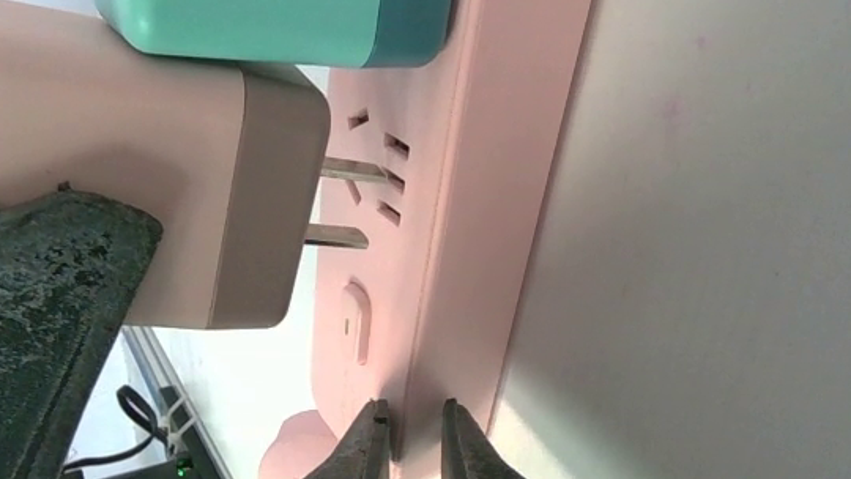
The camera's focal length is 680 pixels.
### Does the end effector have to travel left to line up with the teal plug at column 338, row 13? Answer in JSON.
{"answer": true}

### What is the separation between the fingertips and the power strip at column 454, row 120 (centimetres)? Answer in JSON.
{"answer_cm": 6.5}

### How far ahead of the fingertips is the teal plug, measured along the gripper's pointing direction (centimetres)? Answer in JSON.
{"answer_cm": 1.3}

